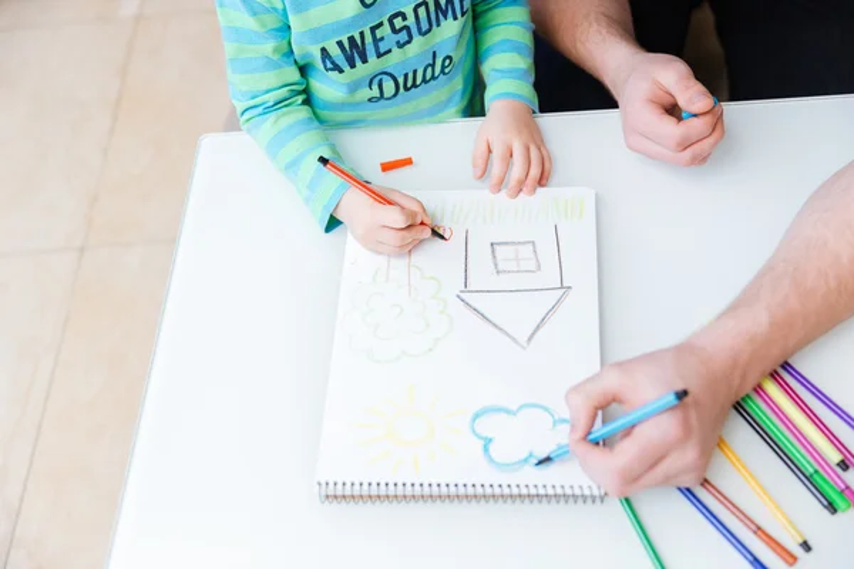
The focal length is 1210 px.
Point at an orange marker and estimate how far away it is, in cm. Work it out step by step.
Pixel: (366, 188)
Edges: (318, 158), (447, 239)
Span in the image = sqrt((447 - 318)**2 + (239 - 158)**2) = 152 px
Physical span ~ 13.2 cm
Depth = focal length * physical span / span in the image = 1210 * 13.2 / 152 = 105.1 cm
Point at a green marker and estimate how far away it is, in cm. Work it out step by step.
Pixel: (796, 454)
Edges: (743, 397), (847, 509)
Span in the image = sqrt((847 - 743)**2 + (509 - 397)**2) = 153 px
Physical span ~ 11.2 cm
Depth = focal length * physical span / span in the image = 1210 * 11.2 / 153 = 88.6 cm
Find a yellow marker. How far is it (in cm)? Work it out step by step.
Pixel: (763, 494)
Edges: (718, 440), (809, 551)
Span in the image = sqrt((809 - 718)**2 + (551 - 440)**2) = 144 px
Physical span ~ 10.7 cm
Depth = focal length * physical span / span in the image = 1210 * 10.7 / 144 = 89.9 cm
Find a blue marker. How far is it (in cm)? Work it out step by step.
Pixel: (622, 423)
Edges: (534, 464), (686, 391)
Span in the image = sqrt((686 - 534)**2 + (464 - 391)**2) = 169 px
Physical span ~ 12.1 cm
Depth = focal length * physical span / span in the image = 1210 * 12.1 / 169 = 86.6 cm
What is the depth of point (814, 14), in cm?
140.2
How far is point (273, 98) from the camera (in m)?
1.145
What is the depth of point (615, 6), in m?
1.324
